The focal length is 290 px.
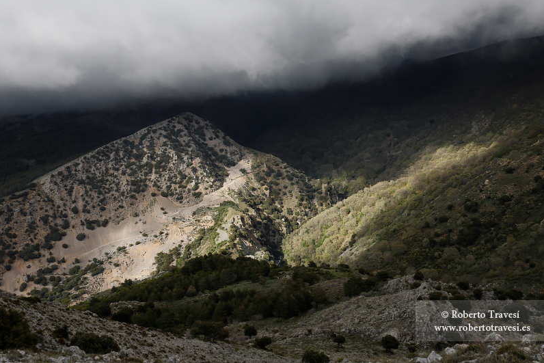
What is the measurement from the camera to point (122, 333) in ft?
98.9

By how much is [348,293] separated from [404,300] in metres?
16.0

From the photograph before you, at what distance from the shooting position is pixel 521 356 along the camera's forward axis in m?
14.2

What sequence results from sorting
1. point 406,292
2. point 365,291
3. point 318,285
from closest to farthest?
point 406,292, point 365,291, point 318,285

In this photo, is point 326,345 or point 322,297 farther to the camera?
point 322,297

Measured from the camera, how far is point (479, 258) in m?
77.9

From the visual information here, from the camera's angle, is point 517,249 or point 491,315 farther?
point 517,249

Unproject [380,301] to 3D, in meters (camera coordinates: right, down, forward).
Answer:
(16.95, 18.75, 44.73)

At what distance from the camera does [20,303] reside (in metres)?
30.2

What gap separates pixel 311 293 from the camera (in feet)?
195

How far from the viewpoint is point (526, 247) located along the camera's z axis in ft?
218

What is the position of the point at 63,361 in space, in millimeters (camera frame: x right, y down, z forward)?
(-11899, 10329, 16348)

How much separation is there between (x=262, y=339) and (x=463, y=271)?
64.4 meters

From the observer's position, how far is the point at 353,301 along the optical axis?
49.8 metres

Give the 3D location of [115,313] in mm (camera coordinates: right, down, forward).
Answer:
(-30644, 25930, 56105)

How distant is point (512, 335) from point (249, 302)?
46.9m

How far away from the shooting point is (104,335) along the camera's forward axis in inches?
1020

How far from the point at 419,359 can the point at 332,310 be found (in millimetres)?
32316

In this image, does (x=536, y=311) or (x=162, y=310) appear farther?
(x=162, y=310)

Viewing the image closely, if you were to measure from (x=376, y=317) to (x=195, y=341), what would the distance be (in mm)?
24563

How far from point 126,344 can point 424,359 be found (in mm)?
24433

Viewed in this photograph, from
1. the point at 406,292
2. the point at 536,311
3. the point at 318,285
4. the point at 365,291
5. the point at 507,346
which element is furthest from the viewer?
the point at 318,285

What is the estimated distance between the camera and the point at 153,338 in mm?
32445
